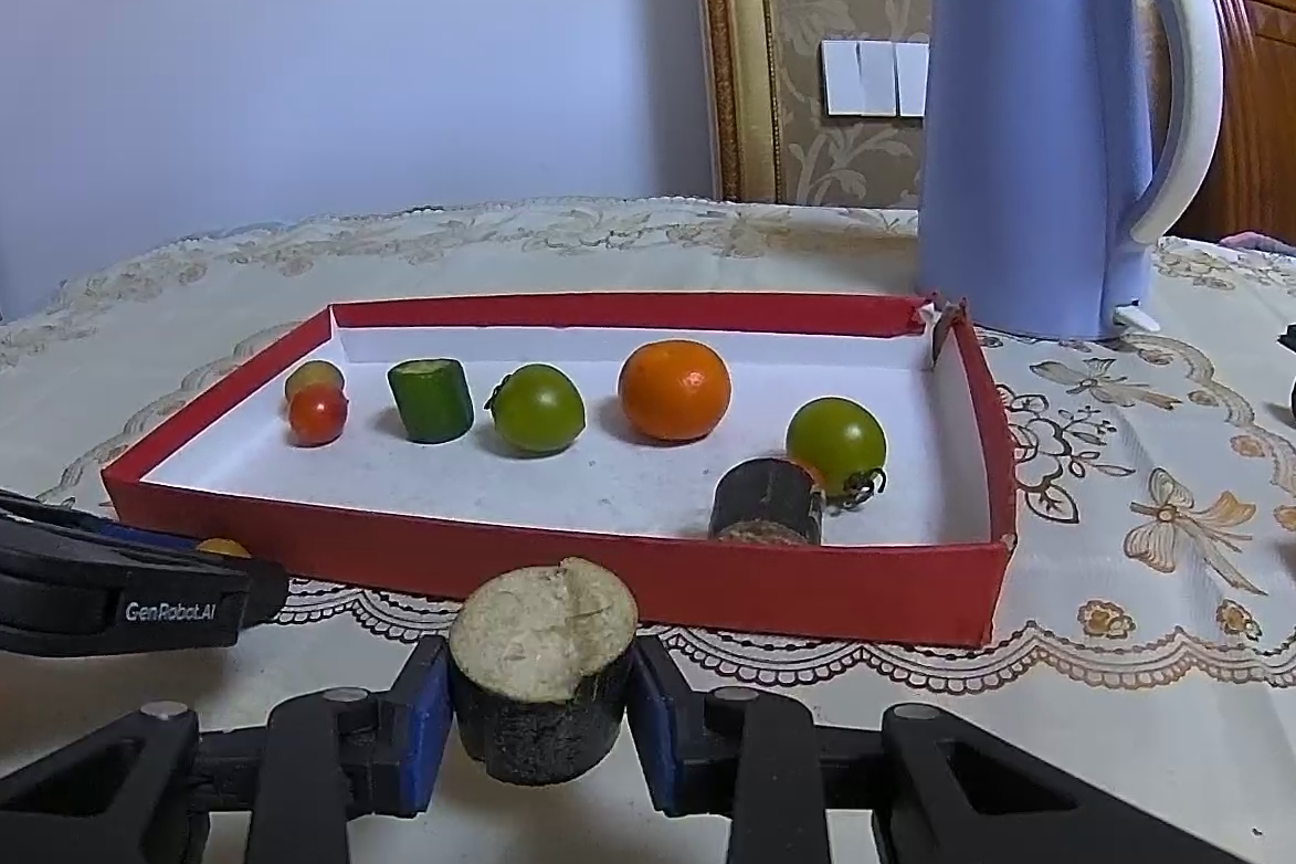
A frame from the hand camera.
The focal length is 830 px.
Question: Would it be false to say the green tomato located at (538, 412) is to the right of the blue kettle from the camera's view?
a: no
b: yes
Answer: b: yes

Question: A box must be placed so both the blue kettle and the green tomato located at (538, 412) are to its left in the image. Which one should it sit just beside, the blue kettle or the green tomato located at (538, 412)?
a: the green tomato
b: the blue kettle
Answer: b: the blue kettle

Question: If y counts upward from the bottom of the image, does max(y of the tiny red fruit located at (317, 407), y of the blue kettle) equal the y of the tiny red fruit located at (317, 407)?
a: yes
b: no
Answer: b: no

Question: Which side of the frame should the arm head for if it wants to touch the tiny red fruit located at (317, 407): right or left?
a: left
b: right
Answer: a: left

